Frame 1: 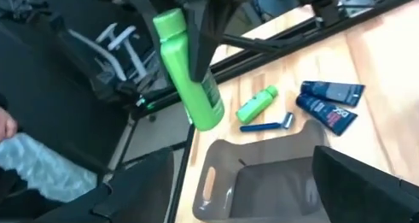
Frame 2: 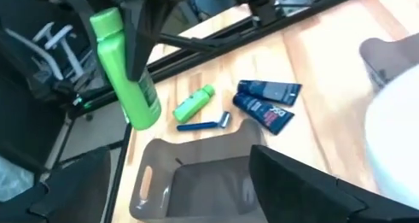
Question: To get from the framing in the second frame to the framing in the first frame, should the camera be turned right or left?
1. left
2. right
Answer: 1.

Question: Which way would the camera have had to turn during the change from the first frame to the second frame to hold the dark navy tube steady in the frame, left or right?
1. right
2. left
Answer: 2.

